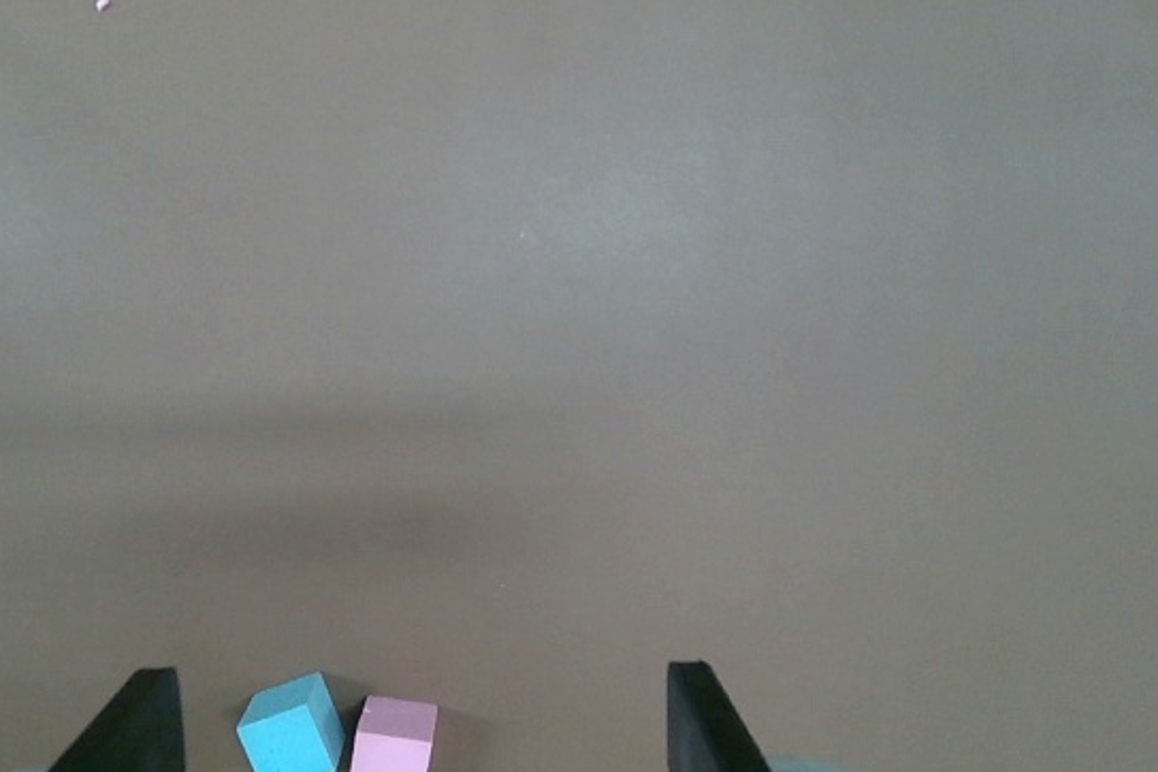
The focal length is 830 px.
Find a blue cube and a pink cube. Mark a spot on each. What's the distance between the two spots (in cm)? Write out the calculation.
Blue cube: at (288, 732), depth: about 62.6 cm
Pink cube: at (393, 756), depth: about 62.9 cm
Gap across the image: about 8.2 cm
Depth gap = 62.9 - 62.6 = 0.3 cm
Total distance = sqrt(gap across the image^2 + depth gap^2) = sqrt(8.2^2 + 0.3^2) = 8.2 cm
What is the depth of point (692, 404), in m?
0.651
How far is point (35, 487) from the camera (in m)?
0.673
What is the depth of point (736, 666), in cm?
67.3
